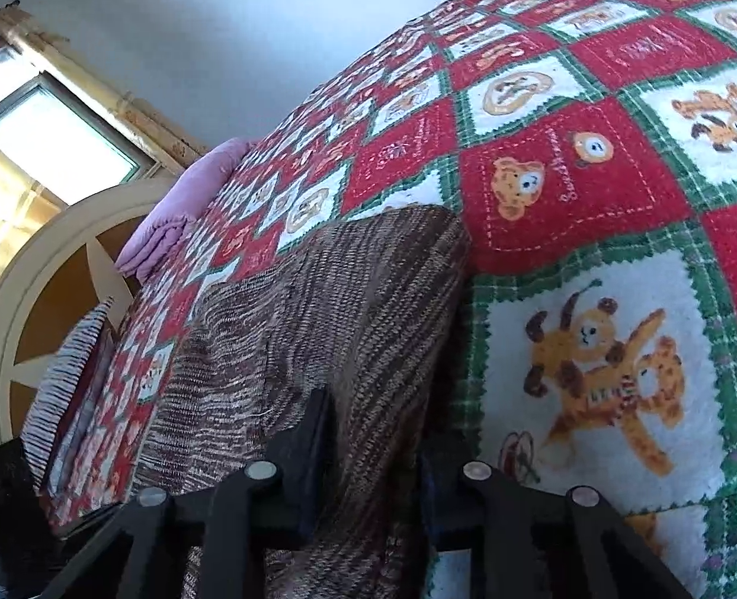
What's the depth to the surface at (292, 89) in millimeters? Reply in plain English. In this image, the depth of the surface at (292, 89) is roughly 1651mm.
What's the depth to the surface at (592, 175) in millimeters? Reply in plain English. In this image, the depth of the surface at (592, 175) is roughly 115mm.
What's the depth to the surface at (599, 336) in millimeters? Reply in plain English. In this image, the depth of the surface at (599, 336) is roughly 87mm.
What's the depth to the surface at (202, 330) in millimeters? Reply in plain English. In this image, the depth of the surface at (202, 330) is roughly 198mm.
